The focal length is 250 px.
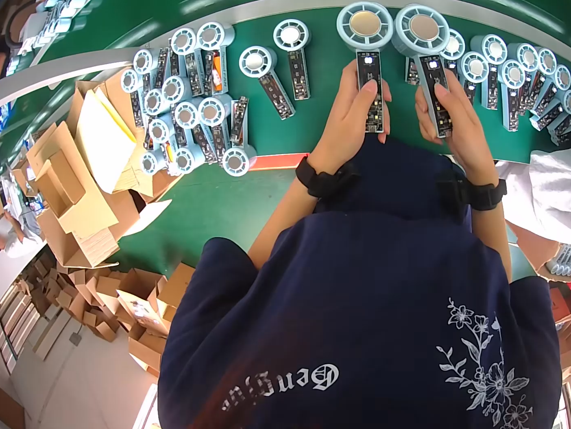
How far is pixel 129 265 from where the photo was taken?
2.087 metres

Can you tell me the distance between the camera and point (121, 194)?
1064mm

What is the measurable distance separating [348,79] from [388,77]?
0.656 ft

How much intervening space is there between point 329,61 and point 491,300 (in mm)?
465

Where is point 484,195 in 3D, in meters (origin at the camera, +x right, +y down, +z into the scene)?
(0.236, -0.026, 0.227)

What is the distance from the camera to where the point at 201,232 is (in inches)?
63.07

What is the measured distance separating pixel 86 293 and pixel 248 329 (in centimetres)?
326.7

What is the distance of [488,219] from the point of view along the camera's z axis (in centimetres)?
23.6

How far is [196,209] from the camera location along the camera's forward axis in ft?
5.123

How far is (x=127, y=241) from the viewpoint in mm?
1837

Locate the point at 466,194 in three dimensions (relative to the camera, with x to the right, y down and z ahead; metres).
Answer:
(0.233, -0.029, 0.259)

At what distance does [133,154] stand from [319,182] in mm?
578

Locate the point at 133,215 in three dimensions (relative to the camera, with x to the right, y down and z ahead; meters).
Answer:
(-0.809, -0.006, 1.140)

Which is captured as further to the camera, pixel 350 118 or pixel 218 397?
pixel 350 118

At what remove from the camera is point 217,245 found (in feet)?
1.027

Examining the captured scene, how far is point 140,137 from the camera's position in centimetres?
55.5

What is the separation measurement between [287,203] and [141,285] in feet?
7.857

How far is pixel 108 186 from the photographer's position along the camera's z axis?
0.654 meters

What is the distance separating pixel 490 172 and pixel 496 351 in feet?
0.634
